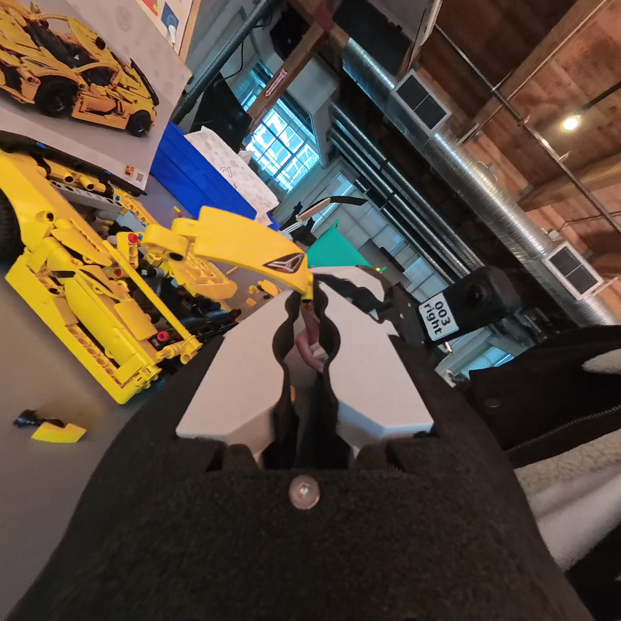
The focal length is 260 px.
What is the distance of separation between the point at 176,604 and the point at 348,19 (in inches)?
41.47

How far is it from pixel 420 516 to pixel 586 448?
29.2cm

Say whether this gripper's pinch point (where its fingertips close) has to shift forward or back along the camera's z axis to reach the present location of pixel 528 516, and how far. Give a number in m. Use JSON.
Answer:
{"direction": "back", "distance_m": 0.103}

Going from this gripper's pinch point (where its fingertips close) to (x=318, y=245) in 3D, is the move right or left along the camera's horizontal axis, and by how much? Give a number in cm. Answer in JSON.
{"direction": "right", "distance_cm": 4.6}

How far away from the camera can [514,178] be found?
11.928 feet

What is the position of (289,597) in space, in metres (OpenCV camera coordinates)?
(-0.003, 0.042, 0.038)

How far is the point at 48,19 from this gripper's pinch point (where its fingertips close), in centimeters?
35.5

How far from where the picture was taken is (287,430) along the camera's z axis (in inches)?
9.99

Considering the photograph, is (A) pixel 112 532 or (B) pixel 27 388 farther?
(B) pixel 27 388

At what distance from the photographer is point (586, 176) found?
2.679m

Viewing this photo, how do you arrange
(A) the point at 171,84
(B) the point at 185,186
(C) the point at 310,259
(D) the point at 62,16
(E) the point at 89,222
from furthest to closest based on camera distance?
1. (C) the point at 310,259
2. (B) the point at 185,186
3. (A) the point at 171,84
4. (D) the point at 62,16
5. (E) the point at 89,222

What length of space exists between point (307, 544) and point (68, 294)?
0.568ft

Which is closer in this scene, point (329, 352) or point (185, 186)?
point (329, 352)

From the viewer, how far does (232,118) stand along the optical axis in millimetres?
1366

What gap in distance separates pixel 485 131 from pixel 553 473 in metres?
4.709

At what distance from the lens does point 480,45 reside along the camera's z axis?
9.032ft

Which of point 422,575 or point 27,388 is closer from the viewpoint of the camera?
point 422,575

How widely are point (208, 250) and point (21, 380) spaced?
122 mm

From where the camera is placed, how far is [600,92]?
90.28 inches

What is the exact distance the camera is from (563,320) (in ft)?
14.733

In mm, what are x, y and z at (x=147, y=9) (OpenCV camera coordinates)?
(-215, -396, 343)

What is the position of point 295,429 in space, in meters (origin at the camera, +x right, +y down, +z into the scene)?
(-0.015, 0.121, 0.265)

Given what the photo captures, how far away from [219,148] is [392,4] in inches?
20.98

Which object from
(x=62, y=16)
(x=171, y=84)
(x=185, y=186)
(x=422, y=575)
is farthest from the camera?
(x=185, y=186)

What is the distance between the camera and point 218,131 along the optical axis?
132.6cm

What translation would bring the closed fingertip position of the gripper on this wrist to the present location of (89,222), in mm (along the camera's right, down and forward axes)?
(-186, -60, 67)

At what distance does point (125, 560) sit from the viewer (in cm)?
4.1
